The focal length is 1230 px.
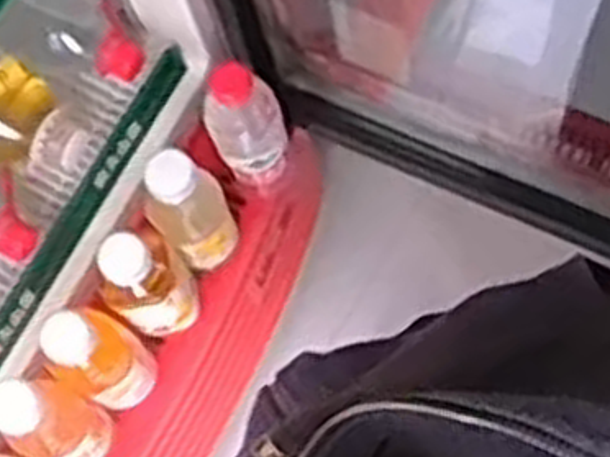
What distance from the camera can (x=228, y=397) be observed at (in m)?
1.312

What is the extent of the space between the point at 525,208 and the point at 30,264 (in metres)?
0.451

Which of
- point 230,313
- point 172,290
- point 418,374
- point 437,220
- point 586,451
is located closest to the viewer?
point 586,451

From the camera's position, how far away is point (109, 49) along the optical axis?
1.100 meters

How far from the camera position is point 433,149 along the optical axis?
1.148 meters

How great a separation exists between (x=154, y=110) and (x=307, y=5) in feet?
0.561

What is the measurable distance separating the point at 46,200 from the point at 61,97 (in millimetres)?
99

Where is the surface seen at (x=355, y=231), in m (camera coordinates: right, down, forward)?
(0.058, 0.004, 1.439)

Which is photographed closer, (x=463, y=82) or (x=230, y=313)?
(x=463, y=82)

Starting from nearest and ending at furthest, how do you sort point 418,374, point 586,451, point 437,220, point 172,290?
point 586,451
point 418,374
point 172,290
point 437,220

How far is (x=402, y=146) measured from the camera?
1165 mm

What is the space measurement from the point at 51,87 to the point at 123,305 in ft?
0.730

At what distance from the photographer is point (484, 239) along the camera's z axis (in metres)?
1.403

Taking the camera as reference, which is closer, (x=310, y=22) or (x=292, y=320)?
(x=310, y=22)

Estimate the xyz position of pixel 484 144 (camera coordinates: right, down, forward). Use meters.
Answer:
(0.167, -0.078, 1.147)

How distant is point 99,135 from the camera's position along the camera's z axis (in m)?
1.158

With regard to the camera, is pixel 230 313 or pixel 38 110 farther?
pixel 230 313

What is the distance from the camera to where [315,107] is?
1.154 meters

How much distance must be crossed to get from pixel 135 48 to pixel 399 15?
23.7cm

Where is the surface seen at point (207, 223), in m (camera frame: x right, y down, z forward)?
(-0.084, -0.004, 1.101)

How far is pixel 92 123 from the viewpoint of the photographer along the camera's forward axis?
115.7 cm

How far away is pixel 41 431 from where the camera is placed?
101.9cm

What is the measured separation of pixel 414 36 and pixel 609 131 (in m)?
0.208
